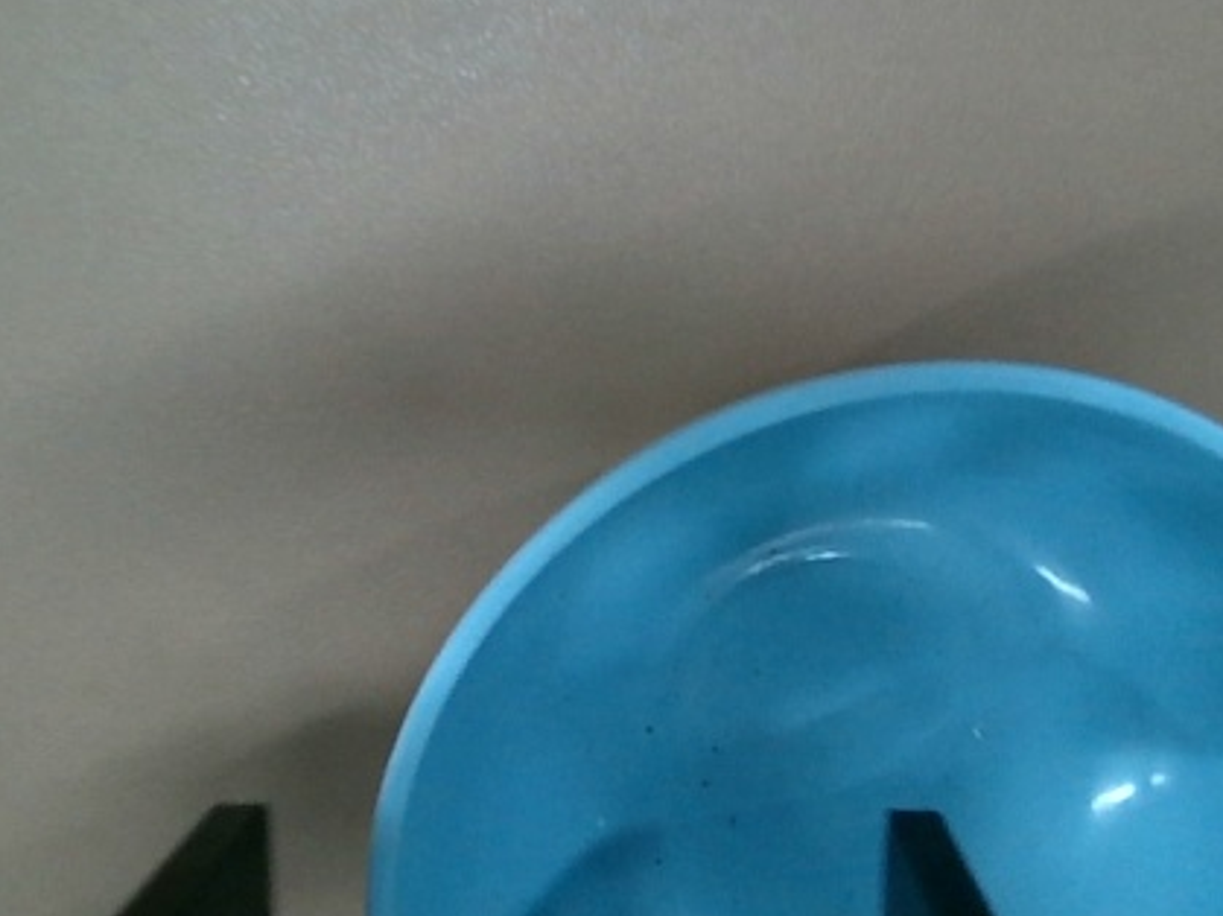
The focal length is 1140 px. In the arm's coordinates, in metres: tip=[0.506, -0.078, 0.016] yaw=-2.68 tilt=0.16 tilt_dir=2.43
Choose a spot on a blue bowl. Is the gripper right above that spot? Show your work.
Blue bowl: pixel (964, 637)
Going straight down, the gripper lands at: (580, 799)
Gap right in the image ≈ 0.062 m
Gap up in the image ≈ 0.022 m
Image right, in the arm's axes = (cos(yaw), sin(yaw)) = (cos(-2.68), sin(-2.68)) = (-0.895, -0.445)
Image up, in the arm's axes = (-sin(yaw), cos(yaw)) = (0.445, -0.895)
Move = gap right * image right + gap up * image up = 0.062 * (-0.895, -0.445) + 0.022 * (0.445, -0.895) = (-0.046, -0.047) m
Target = tip + move = (0.506, -0.078) + (-0.046, -0.047) = (0.460, -0.125) m
Distance to move = sqrt((-0.046)^2 + (-0.047)^2) = 0.066 m
Lined up (within 0.02 m)? 0.066 >= 0.02, so no
